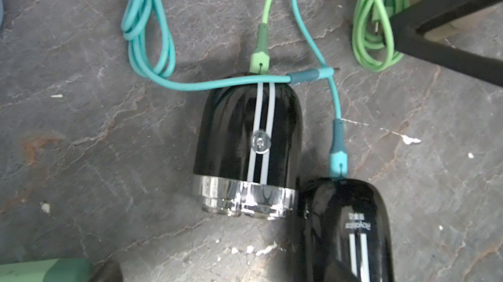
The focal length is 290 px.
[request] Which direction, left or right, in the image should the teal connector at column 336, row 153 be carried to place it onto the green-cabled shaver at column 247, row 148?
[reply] left
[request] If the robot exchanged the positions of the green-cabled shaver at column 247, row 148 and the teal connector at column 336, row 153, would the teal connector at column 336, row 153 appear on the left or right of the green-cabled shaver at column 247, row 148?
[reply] left
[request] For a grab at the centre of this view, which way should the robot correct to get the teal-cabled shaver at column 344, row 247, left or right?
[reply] right
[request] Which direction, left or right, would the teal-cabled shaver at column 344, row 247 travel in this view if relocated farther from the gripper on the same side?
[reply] right
